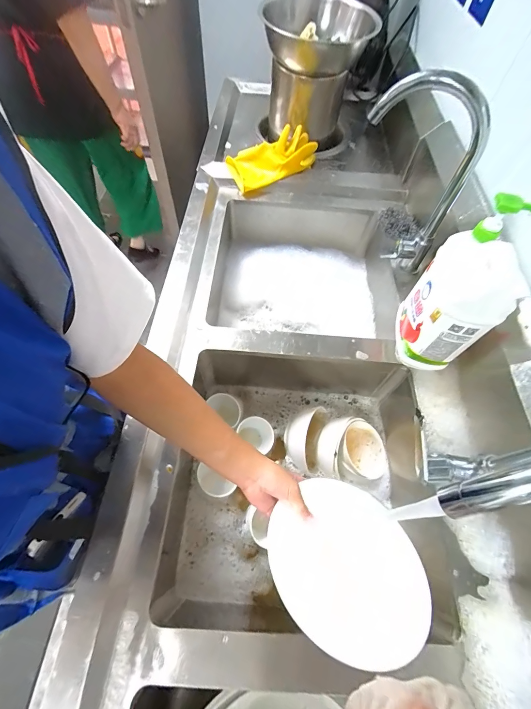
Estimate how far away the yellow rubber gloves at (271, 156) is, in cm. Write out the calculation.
Opposite edges: (235, 184), (315, 142)
True size ≈ 23.7 cm
Size in the image = √((315 − 235)² + (184 − 142)²) = 90 px
Focal length ≈ 310 px
Distance = focal length × true size / size in the image = 310 × 23.7 / 90 = 81.6 cm
